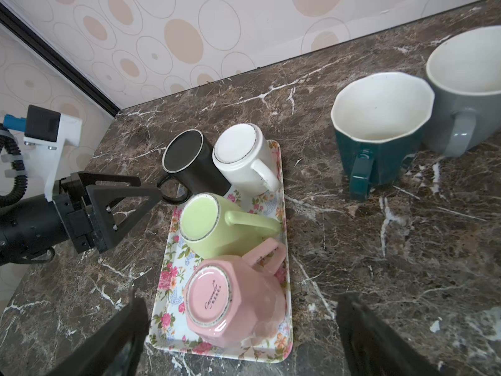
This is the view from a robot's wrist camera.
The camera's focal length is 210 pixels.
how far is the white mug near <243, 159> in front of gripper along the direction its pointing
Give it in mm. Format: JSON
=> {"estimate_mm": 208}
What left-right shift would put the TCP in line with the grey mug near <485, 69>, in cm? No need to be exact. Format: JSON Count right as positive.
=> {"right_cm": 25}
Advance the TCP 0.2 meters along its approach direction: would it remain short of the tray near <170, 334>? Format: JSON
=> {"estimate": false}
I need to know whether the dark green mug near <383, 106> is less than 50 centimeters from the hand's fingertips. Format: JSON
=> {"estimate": true}
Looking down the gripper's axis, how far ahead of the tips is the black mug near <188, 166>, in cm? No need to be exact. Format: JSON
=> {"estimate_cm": 22}
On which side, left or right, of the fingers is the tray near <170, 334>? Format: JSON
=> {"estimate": "left"}
